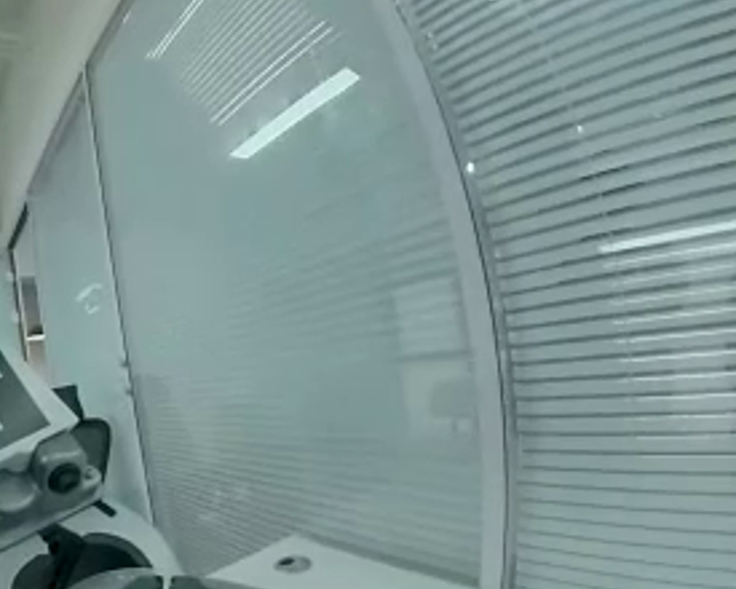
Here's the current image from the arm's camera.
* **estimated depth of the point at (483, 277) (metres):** 0.57
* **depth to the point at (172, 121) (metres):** 0.96
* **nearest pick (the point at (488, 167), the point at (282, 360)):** point at (488, 167)
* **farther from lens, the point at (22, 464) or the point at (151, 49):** point at (151, 49)
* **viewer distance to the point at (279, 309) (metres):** 0.78
